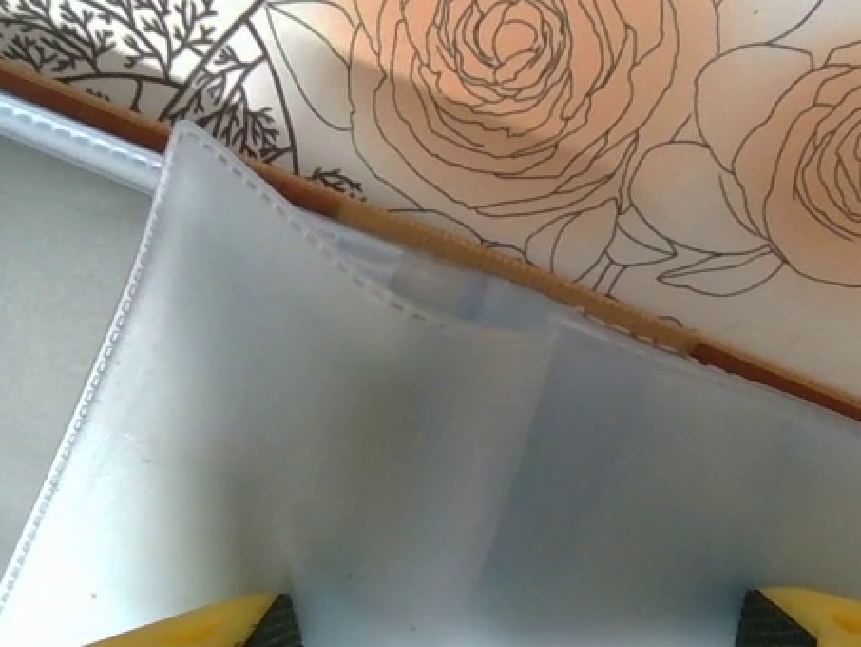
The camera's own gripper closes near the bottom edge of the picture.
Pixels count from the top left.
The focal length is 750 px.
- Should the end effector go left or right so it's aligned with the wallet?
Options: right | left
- left
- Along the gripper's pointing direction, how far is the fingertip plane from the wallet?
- 0.5 cm
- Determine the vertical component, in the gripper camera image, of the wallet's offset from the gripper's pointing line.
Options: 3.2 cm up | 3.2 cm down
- 3.2 cm up
